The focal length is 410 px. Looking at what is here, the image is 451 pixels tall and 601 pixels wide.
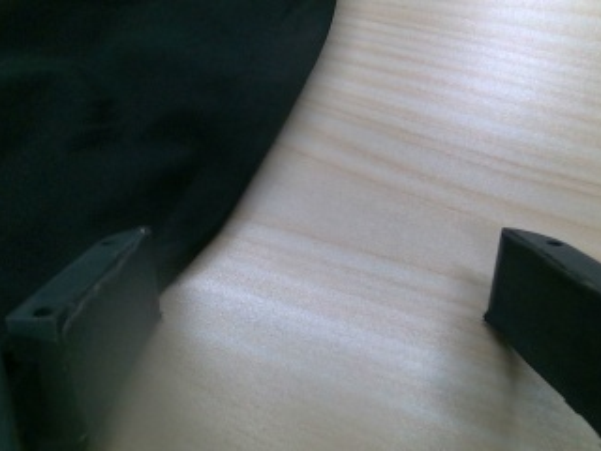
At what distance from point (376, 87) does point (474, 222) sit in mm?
62

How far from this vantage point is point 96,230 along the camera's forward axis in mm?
113

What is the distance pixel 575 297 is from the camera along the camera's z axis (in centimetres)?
7.2

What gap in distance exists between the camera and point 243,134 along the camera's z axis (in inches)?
5.34

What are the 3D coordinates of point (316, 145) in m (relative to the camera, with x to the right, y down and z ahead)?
(0.005, -0.026, 0.134)

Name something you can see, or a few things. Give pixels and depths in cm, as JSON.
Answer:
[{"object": "cloth", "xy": [61, 132], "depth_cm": 13.5}]

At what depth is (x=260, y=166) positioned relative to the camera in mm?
131

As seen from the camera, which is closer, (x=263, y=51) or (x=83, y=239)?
(x=83, y=239)

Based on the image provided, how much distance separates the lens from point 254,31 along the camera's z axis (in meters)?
0.166

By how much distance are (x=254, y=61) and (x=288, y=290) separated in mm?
92

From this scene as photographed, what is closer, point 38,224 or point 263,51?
point 38,224

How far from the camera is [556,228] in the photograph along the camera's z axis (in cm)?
12.8

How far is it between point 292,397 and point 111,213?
0.236 ft

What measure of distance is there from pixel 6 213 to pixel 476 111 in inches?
6.18

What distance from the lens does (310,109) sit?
0.144 meters

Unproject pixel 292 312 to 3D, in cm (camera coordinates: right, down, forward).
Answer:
(-0.3, 2.5, 11.8)

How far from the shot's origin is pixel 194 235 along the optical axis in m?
0.112
